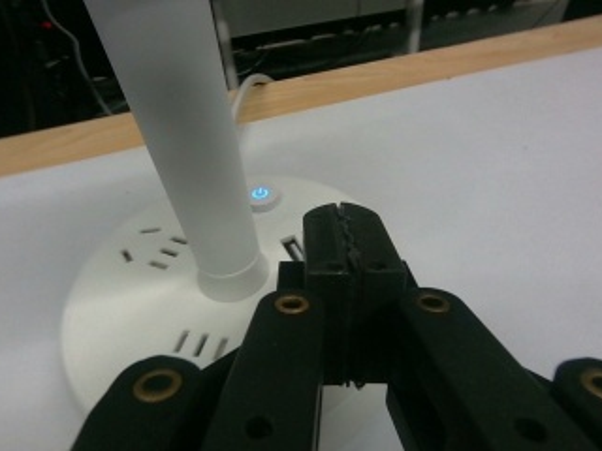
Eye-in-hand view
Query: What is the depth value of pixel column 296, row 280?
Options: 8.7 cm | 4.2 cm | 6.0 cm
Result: 8.7 cm
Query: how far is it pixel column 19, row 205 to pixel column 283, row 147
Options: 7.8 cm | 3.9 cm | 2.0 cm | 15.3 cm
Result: 15.3 cm
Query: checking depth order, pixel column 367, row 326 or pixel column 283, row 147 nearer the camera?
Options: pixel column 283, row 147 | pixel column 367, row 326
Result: pixel column 367, row 326
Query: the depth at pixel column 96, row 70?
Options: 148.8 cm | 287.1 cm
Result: 148.8 cm
